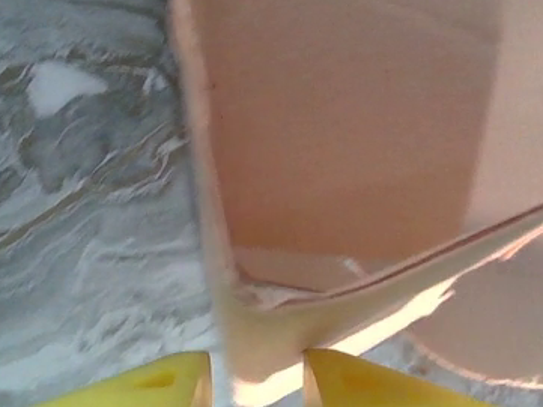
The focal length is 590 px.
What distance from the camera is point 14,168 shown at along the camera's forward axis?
0.500ft

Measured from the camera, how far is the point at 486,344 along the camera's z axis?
0.166 m

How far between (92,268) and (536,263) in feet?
0.425

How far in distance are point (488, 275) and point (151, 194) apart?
100mm

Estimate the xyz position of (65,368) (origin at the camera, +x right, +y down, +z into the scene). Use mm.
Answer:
(-47, 38, 136)

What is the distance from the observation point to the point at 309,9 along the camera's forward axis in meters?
0.074

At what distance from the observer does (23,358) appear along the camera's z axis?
0.441 feet

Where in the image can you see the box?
[360,101]

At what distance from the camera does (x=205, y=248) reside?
0.158 m

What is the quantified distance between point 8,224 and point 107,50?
0.063m

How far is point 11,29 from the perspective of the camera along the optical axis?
0.170 m

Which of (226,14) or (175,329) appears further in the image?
(175,329)

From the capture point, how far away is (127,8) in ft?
0.609

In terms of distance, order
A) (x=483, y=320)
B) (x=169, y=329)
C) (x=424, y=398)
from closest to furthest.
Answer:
(x=424, y=398) < (x=169, y=329) < (x=483, y=320)

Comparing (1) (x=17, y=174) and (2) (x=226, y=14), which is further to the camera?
(1) (x=17, y=174)

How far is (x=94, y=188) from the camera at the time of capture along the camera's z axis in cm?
15.6

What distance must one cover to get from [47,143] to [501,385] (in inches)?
5.52

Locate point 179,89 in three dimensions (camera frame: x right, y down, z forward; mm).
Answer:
(-28, -35, 178)
